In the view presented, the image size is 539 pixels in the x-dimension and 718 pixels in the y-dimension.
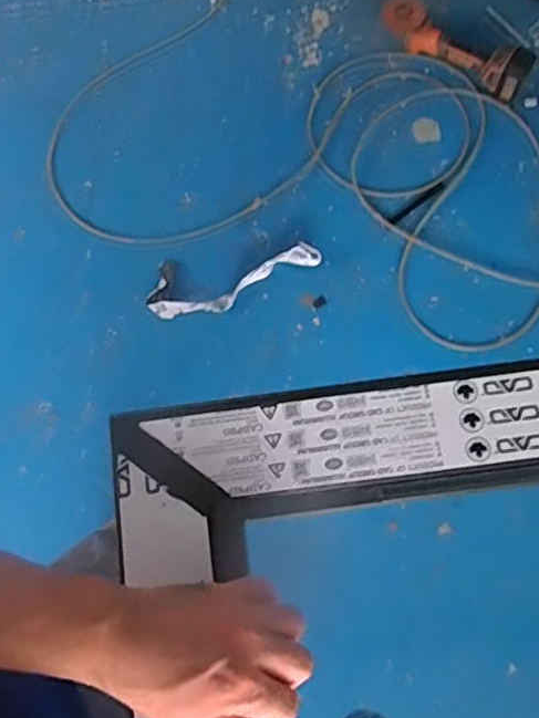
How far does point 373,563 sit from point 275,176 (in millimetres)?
877

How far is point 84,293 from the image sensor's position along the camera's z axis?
4.830ft

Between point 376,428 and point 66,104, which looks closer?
point 376,428

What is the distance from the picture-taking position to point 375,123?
5.069 ft

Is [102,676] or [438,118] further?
[438,118]

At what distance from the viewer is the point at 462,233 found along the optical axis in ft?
4.89

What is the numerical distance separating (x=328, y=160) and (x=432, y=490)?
1156mm

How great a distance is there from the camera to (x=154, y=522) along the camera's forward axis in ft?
1.62

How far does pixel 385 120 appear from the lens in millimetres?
1546

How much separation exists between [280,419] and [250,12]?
1.46m

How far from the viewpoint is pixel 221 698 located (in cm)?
40.3

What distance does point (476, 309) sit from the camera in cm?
144.2

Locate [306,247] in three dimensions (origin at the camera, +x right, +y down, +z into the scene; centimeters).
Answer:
(8.0, -24.7, 143.9)

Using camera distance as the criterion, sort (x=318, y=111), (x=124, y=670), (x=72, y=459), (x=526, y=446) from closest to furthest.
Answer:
(x=124, y=670), (x=526, y=446), (x=72, y=459), (x=318, y=111)

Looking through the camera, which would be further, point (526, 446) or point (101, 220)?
point (101, 220)

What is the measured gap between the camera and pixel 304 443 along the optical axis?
502mm

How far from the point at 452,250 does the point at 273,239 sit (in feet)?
1.31

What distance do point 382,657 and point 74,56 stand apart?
154.6cm

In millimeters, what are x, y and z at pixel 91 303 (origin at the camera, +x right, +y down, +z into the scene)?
(-402, -126, 1466)

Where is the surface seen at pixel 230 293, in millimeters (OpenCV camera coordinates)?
(-86, -146, 1449)

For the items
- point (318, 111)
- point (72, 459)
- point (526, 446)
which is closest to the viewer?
point (526, 446)

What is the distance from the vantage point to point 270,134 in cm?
156.0

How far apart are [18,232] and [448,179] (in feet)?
3.31
